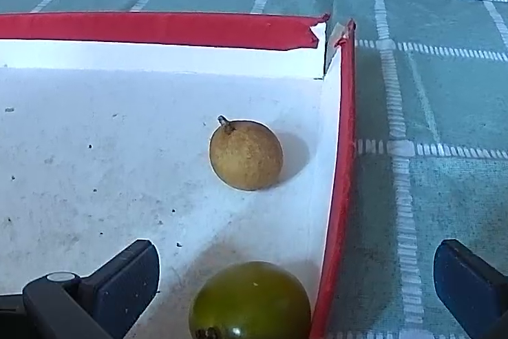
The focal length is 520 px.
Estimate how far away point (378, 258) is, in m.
0.186
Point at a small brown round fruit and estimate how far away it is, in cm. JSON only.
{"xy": [246, 152], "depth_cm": 19.4}
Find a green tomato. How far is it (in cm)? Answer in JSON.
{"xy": [250, 308], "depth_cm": 13.1}
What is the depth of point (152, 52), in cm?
27.4
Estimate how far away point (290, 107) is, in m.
0.255
